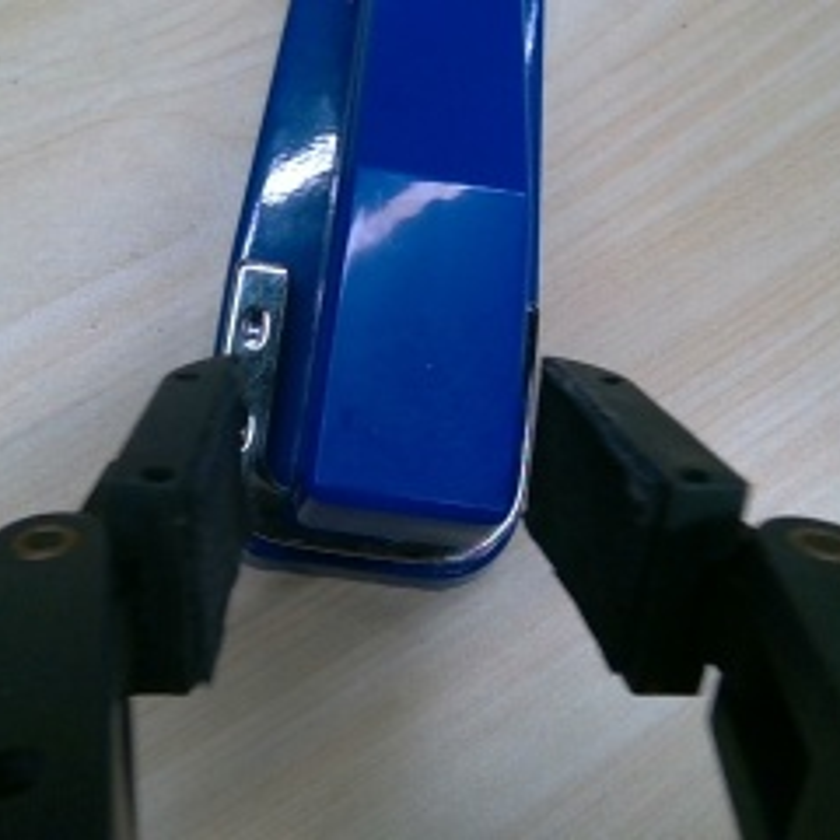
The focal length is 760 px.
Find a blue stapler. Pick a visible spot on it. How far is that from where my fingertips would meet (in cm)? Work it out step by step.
Where the fingertips would meet: pixel (407, 434), depth ≈ 11.2 cm
Blue stapler: pixel (379, 309), depth ≈ 10.2 cm
Ahead = object depth − fingertip depth = 10.2 − 11.2 = -1.0 cm
Right of the fingertips ≈ -0.5 cm
Down from the fingertips ≈ -1.7 cm
Distance = √(ahead² + right² + down²) = √((-1.0)² + (-0.5)² + (-1.7)²) = 2.0 cm
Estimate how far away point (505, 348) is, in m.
0.096
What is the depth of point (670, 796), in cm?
13.9
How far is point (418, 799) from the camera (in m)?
0.135
